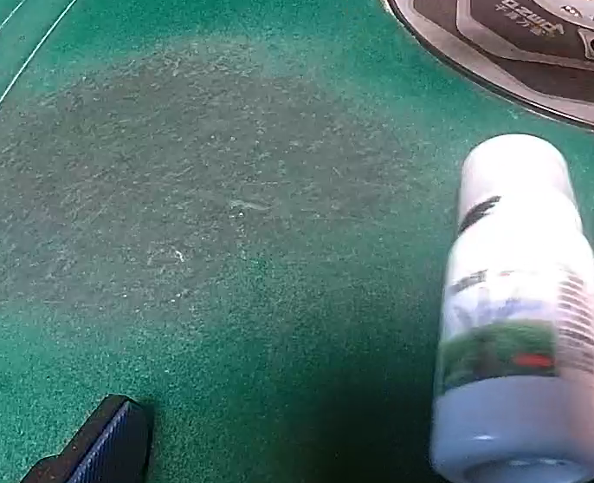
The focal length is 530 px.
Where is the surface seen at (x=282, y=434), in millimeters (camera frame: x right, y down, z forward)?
(-4, 42, 112)

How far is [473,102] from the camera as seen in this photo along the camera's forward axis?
0.166 meters

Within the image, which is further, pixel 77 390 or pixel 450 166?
pixel 450 166

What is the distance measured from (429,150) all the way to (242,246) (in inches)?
2.47

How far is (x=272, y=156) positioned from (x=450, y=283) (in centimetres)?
7.6

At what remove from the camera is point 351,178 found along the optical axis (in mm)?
152

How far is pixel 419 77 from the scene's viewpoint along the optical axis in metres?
0.176

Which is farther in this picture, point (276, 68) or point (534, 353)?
point (276, 68)

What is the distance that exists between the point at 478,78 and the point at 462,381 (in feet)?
0.409

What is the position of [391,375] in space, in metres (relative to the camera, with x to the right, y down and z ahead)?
(0.021, 0.030, 0.117)

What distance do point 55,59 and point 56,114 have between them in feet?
0.139

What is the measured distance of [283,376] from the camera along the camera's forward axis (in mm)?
119

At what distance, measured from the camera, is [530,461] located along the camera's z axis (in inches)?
3.04

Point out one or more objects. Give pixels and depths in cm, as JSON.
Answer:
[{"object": "green-and-white label", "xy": [519, 324], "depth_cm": 8.6}, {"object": "round black-and-silver inlaid panel", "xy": [550, 29], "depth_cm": 18.9}, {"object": "green felt-covered counter", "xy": [134, 186], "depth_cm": 15.9}]

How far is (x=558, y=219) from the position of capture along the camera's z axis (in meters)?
0.100

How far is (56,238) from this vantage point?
15.1 cm

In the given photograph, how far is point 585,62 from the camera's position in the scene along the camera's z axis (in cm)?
17.6

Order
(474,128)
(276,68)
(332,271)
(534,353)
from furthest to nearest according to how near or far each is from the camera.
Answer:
(276,68), (474,128), (332,271), (534,353)
